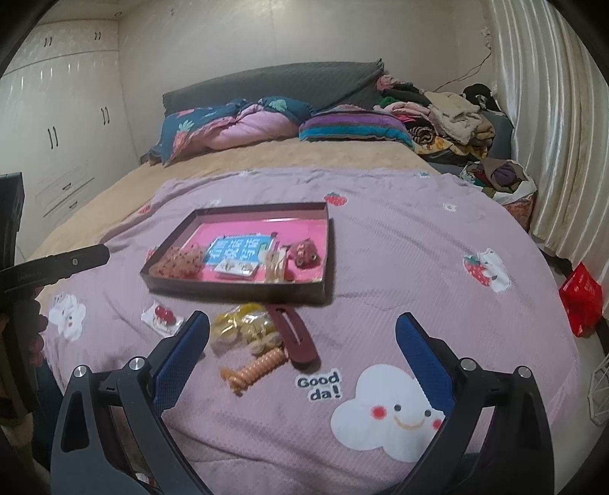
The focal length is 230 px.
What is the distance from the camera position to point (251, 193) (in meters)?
0.61

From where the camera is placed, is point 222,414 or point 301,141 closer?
point 222,414

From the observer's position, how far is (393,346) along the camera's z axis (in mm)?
234

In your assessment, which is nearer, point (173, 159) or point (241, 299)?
point (241, 299)

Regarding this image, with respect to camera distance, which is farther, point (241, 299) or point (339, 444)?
point (241, 299)

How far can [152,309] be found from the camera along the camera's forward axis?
294 millimetres

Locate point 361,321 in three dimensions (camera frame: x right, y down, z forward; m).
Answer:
(0.070, 0.086, 0.265)

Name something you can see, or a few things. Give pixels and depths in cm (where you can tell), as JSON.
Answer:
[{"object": "yellow rings", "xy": [244, 328]}, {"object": "dark hair clip", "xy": [292, 337], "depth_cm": 24.3}]

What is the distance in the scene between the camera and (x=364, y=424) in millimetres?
173

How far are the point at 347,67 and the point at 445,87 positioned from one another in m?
0.95

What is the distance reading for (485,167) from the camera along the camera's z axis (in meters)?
1.12

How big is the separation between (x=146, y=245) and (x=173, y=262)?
16.9cm

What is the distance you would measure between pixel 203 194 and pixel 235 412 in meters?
0.60

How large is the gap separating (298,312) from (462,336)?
21.4cm

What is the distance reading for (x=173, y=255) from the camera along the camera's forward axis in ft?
1.21

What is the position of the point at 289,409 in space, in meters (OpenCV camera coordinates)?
(-0.013, 0.158, 0.194)

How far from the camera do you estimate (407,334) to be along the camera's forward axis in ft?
0.32

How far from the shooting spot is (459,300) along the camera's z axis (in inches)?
10.45
